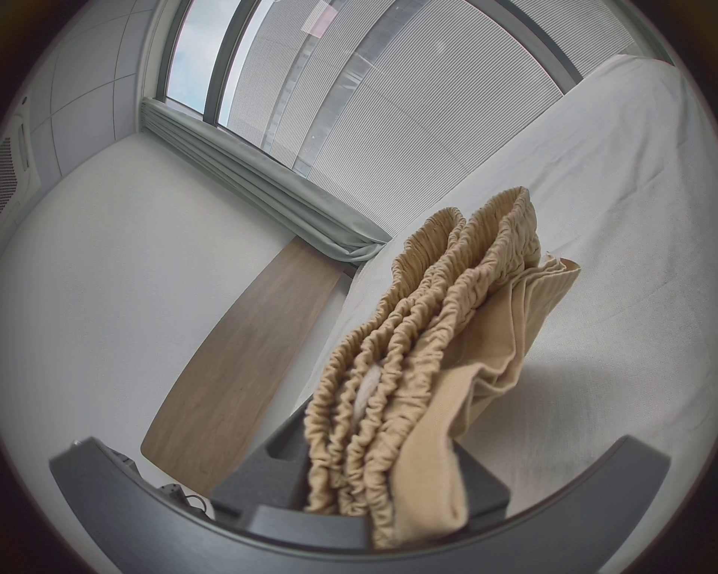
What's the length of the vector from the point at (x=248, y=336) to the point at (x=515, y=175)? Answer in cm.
117.0 cm
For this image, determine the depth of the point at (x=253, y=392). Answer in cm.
70.5 cm
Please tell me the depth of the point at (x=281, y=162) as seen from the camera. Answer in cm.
110.9 cm
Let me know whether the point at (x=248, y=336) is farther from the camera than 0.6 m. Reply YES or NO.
YES
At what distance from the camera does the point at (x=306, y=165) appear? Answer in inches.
42.5 in
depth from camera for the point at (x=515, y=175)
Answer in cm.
40.8 cm
